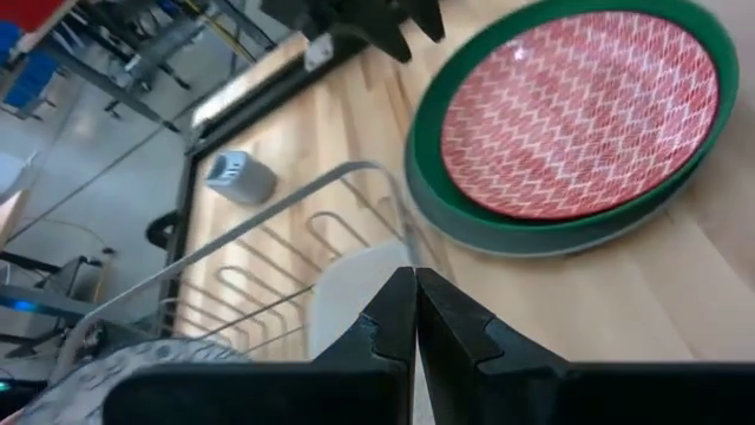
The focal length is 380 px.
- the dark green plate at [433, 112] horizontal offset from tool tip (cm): right by 4.2
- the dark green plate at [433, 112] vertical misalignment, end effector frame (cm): up by 2.1
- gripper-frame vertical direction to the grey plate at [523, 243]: down
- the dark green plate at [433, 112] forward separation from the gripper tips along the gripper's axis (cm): 30.7
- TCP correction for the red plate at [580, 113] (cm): right by 15.4, up by 2.8
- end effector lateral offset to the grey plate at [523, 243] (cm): right by 9.9
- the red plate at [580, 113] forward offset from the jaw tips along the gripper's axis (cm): 22.8
